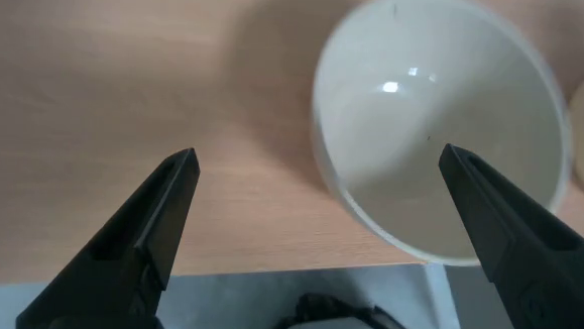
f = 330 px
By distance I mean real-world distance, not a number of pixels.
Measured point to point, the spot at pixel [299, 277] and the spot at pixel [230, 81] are 79.8 centimeters apart.
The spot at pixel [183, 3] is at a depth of 23.8 centimeters.
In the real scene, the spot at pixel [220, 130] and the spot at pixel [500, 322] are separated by 88.2 centimeters, point to point.
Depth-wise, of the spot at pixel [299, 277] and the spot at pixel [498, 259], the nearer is the spot at pixel [498, 259].
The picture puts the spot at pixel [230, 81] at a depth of 23.9 centimeters.
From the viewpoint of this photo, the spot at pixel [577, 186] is 29.2 centimeters away.
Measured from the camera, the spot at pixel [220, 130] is 23.3 centimeters away.
